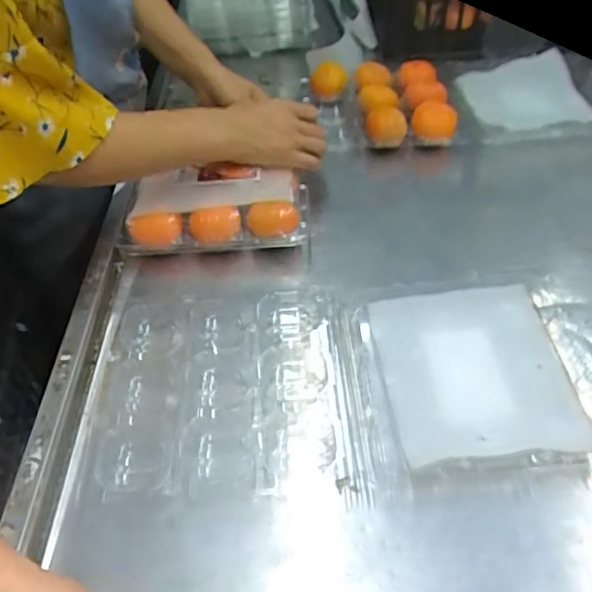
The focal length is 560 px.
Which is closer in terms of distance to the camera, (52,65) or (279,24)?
(52,65)

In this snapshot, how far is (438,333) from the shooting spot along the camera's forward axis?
518mm

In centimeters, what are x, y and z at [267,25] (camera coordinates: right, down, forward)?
(-4.9, -46.7, 96.5)

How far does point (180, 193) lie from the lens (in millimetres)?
633

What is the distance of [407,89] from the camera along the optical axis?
0.75m

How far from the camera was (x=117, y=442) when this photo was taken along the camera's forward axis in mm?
445

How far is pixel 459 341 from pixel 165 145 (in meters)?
0.36

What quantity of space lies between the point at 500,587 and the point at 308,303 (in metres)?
0.28

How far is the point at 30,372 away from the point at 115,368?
10.94 inches

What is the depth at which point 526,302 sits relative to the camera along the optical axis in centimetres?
53.6

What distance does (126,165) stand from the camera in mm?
568

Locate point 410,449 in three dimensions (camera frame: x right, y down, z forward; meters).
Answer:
(0.089, 0.119, 0.434)

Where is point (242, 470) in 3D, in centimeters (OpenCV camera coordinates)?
(-4.3, 14.0, 44.9)

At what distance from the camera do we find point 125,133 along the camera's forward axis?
0.54m

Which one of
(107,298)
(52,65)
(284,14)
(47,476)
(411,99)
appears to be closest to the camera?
(47,476)

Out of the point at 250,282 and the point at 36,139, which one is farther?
the point at 250,282

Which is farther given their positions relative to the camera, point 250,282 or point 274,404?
point 250,282

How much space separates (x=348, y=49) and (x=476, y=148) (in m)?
0.33

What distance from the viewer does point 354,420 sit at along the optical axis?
46.2cm

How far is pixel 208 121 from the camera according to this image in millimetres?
603

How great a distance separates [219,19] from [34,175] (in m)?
0.65

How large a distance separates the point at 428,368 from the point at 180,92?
549mm

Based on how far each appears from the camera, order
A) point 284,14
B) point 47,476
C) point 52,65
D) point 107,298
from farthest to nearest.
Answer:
1. point 284,14
2. point 107,298
3. point 52,65
4. point 47,476
